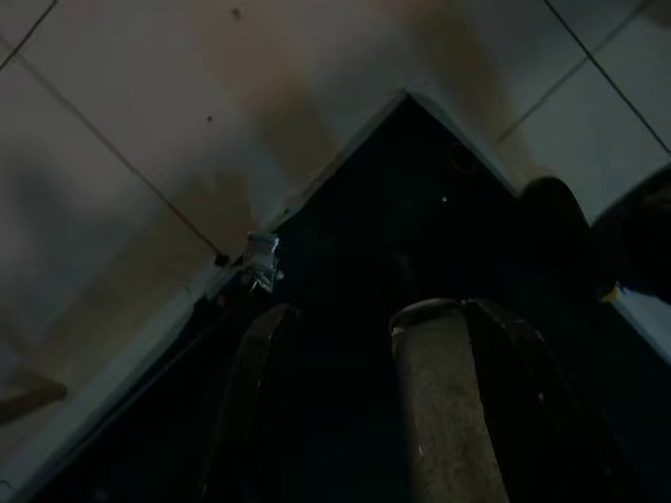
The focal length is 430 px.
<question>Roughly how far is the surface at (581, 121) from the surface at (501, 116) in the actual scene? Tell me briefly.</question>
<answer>About 114 mm, straight-line.</answer>
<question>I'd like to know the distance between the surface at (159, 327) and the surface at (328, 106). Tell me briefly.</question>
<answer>approx 407 mm</answer>
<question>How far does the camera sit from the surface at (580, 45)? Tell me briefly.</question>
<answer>Roughly 571 mm.</answer>
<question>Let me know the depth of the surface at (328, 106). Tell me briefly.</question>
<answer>The depth is 547 mm.</answer>
